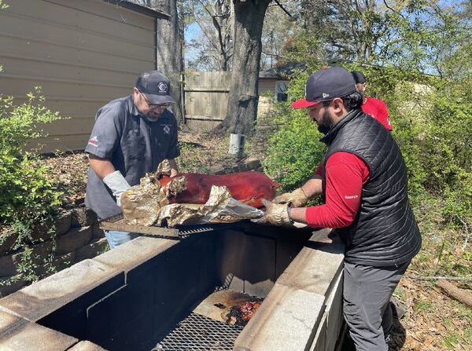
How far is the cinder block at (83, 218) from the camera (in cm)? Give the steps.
Opposite edges: (72, 218), (97, 218)
Real size ≈ 28.7 cm
Size in pixels = 97 - 72 = 25 px
Focal length ≈ 370 px
Distance from the camera = focal length × real size / size in pixels = 370 × 28.7 / 25 = 424.8 cm
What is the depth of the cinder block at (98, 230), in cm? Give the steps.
Opposite edges: (97, 223), (97, 238)
Real size ≈ 17.5 cm
Size in pixels = 238 - 223 = 15 px
Distance from the camera = focal length × real size / size in pixels = 370 × 17.5 / 15 = 431.7 cm
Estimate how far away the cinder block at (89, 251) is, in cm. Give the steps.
Opposite edges: (75, 257), (107, 243)
Real size ≈ 41.0 cm
Size in pixels = √((107 - 75)² + (257 - 243)²) = 35 px
Distance from the camera = focal length × real size / size in pixels = 370 × 41.0 / 35 = 433.4 cm
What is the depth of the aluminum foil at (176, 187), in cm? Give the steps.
Opposite edges: (164, 187), (186, 187)
Real size ≈ 16.2 cm
Size in pixels = 186 - 164 = 22 px
Distance from the camera = focal length × real size / size in pixels = 370 × 16.2 / 22 = 272.5 cm
